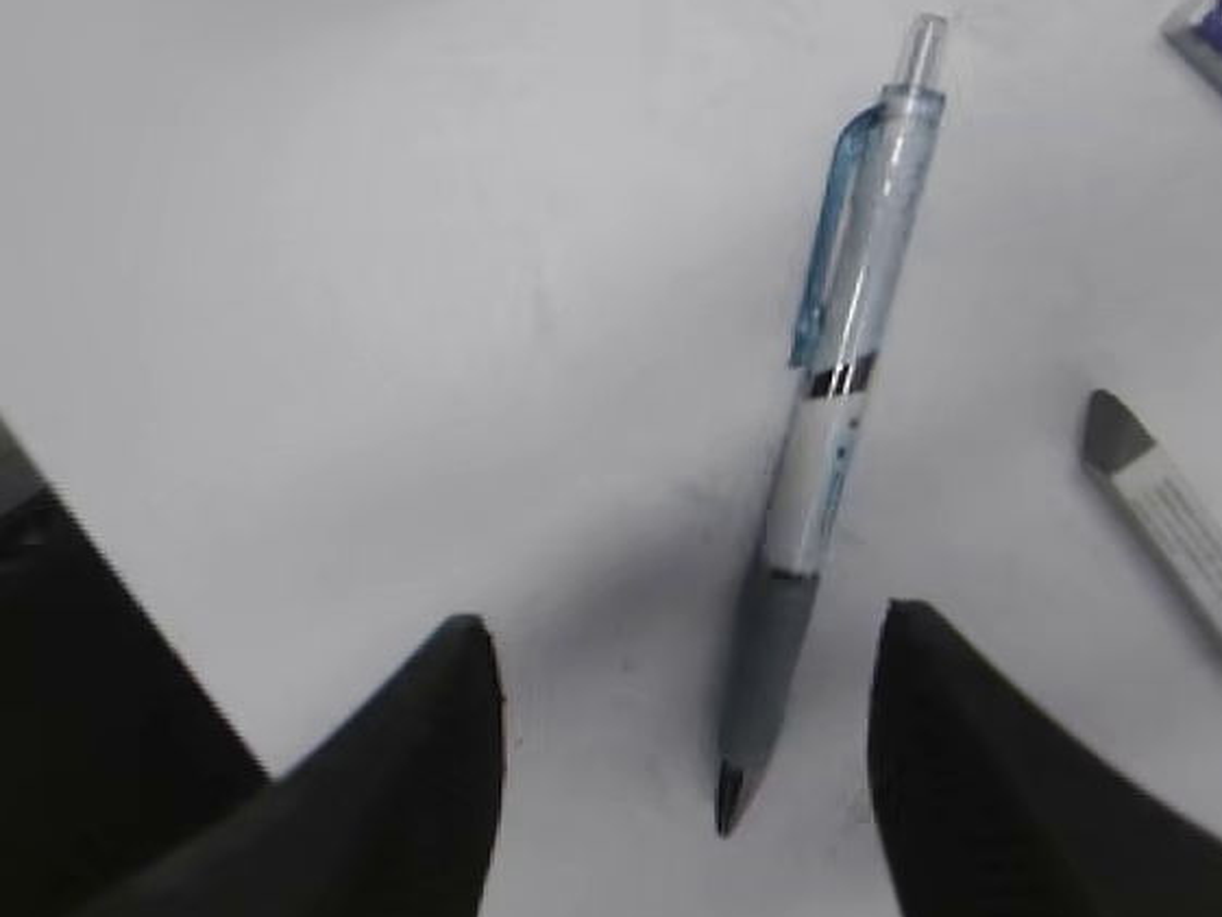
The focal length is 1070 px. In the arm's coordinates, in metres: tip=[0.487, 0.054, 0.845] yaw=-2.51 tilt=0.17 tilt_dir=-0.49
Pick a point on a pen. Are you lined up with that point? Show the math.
Pen: pixel (831, 412)
Where the gripper would land: (712, 513)
Error right in the image ≈ 0.019 m
Error up in the image ≈ 0.019 m
Image right, in the arm's axes = (cos(yaw), sin(yaw)) = (cos(-2.51), sin(-2.51)) = (-0.807, -0.590)
Image up, in the arm's axes = (-sin(yaw), cos(yaw)) = (0.590, -0.807)
Move = error right × image right + error up × image up = 0.019 × (-0.807, -0.590) + 0.019 × (0.590, -0.807) = (-0.004, -0.027) m
Target = tip + move = (0.487, 0.054) + (-0.004, -0.027) = (0.483, 0.027) m
Distance to move = √((-0.004)² + (-0.027)²) = 0.027 m
Lined up (within 0.02 m)? 0.027 ≥ 0.02, so no
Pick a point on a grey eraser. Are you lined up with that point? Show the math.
Grey eraser: pixel (1196, 558)
Where the gripper would land: (712, 513)
Error right in the image ≈ 0.082 m
Error up in the image ≈ -0.005 m
Image right, in the arm's axes = (cos(yaw), sin(yaw)) = (cos(-2.51), sin(-2.51)) = (-0.807, -0.590)
Image up, in the arm's axes = (-sin(yaw), cos(yaw)) = (0.590, -0.807)
Move = error right × image right + error up × image up = 0.082 × (-0.807, -0.590) + (-0.005) × (0.590, -0.807) = (-0.069, -0.044) m
Target = tip + move = (0.487, 0.054) + (-0.069, -0.044) = (0.418, 0.010) m
Distance to move = √((-0.069)² + (-0.044)²) = 0.082 m
Lined up (within 0.02 m)? 0.082 ≥ 0.02, so no
